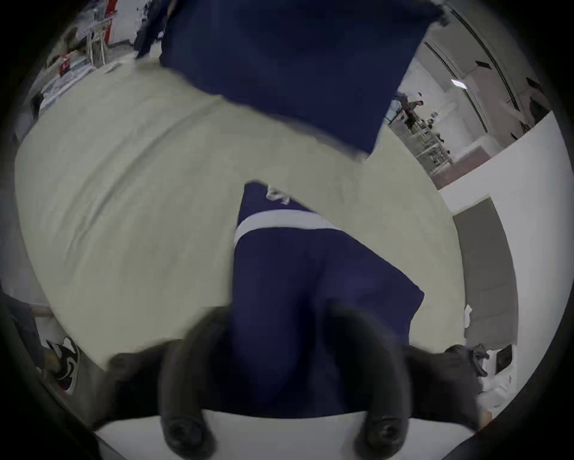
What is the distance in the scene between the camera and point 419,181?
574 mm

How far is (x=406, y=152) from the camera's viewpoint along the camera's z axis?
2.175 feet
